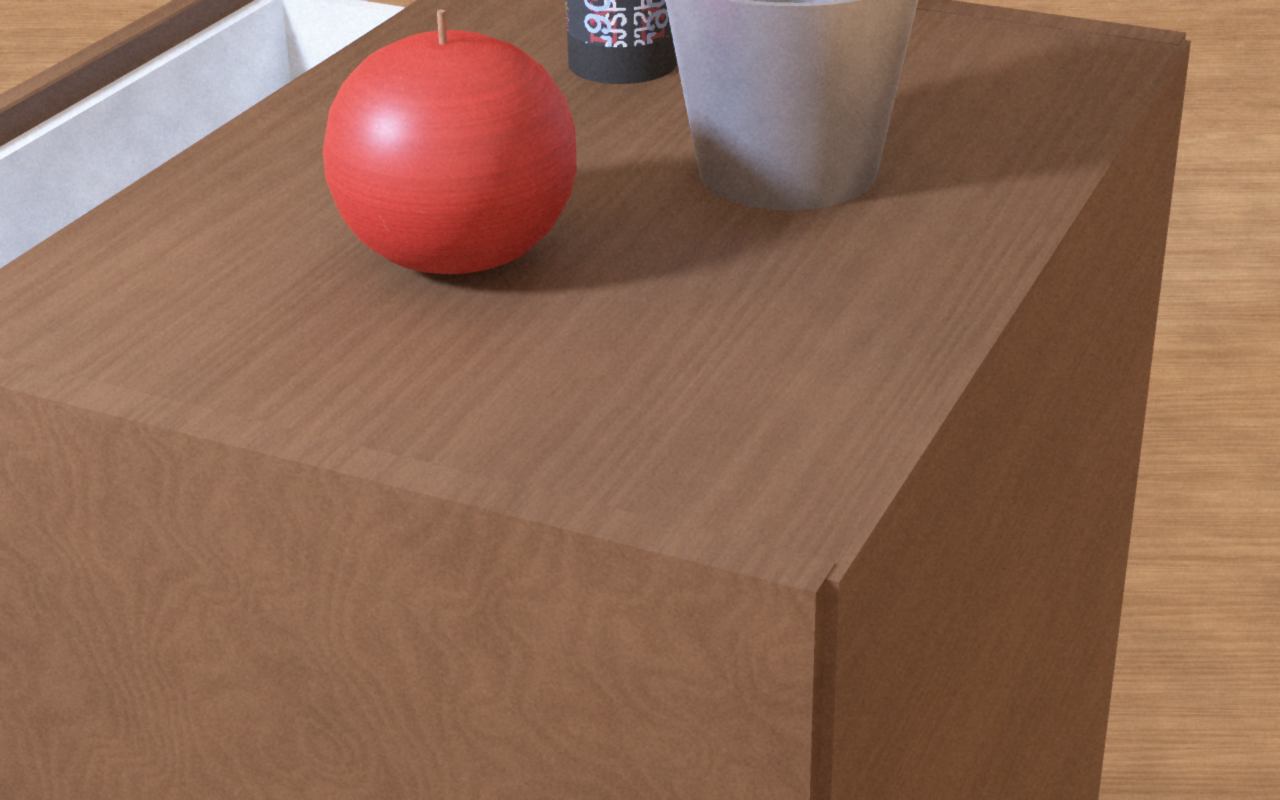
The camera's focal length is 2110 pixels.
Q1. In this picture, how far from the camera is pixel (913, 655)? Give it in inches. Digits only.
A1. 24.1

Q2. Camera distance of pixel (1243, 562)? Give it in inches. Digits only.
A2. 53.2

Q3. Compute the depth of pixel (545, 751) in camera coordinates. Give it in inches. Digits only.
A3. 23.1

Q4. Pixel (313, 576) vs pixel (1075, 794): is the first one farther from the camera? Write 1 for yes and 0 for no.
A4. 0

